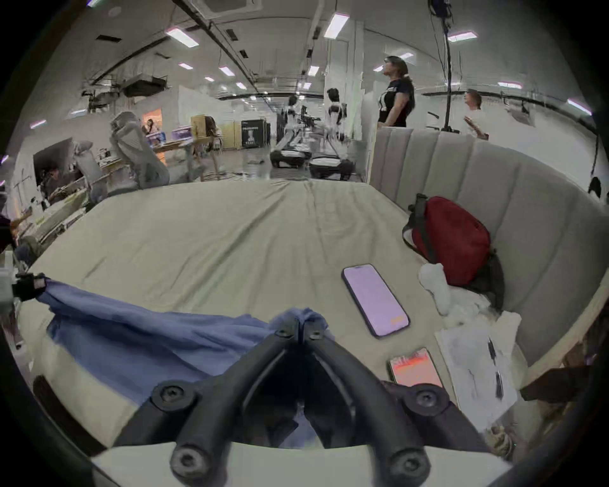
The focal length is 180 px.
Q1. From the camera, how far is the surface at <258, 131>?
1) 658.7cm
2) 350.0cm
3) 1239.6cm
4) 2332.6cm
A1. 1

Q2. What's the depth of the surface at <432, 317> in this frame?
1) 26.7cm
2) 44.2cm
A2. 1

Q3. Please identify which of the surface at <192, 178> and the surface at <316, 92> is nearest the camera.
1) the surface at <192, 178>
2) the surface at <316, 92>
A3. 1

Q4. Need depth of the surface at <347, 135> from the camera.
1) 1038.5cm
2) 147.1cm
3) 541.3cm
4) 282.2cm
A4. 4

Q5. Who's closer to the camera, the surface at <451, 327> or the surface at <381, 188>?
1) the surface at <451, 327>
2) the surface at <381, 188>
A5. 1

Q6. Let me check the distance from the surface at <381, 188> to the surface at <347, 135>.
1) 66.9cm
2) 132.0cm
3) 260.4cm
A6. 3

